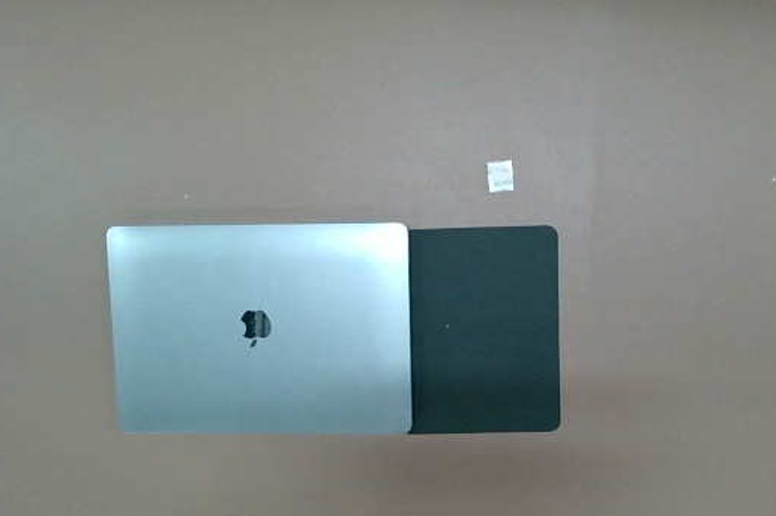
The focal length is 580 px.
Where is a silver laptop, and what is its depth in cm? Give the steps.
Pixel: (255, 329)
Endpoints: (113, 328), (409, 328)
Apparent span = 409 − 113 = 296 px
True span ≈ 30.0 cm
Distance = focal length × true span ÷ apparent span = 580 × 30.0 ÷ 296 = 58.8 cm
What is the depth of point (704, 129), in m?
0.559
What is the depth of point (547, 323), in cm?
57.9
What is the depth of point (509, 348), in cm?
58.3
